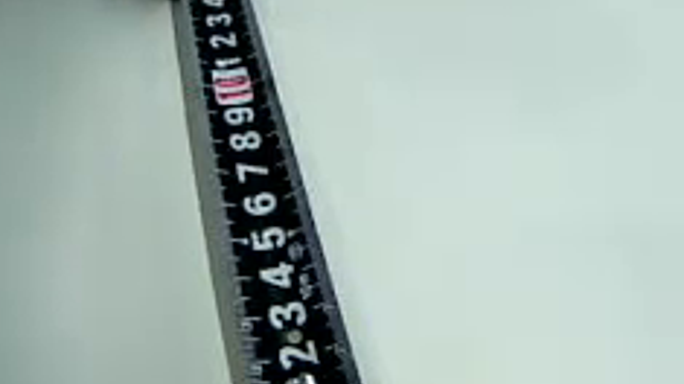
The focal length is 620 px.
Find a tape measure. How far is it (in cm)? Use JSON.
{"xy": [283, 324], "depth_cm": 13.4}
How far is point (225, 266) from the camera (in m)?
0.148
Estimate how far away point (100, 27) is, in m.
0.214
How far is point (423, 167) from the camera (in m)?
0.169
